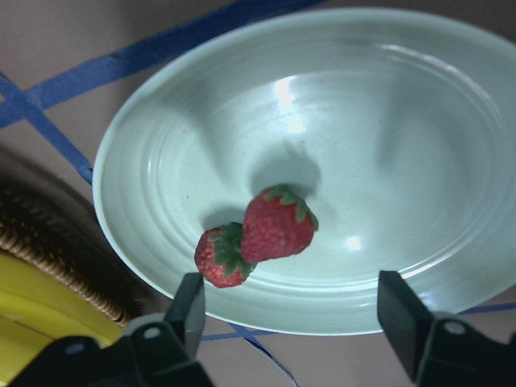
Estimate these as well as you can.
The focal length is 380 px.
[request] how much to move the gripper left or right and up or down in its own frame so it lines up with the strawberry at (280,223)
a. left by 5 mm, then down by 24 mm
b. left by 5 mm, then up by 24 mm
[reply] b.
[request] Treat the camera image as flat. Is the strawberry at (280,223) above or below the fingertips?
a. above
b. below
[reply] a.
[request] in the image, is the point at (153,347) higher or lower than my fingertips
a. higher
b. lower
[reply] b.
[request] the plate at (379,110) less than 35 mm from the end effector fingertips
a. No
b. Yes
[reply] a.
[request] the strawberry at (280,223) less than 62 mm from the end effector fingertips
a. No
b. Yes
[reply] b.
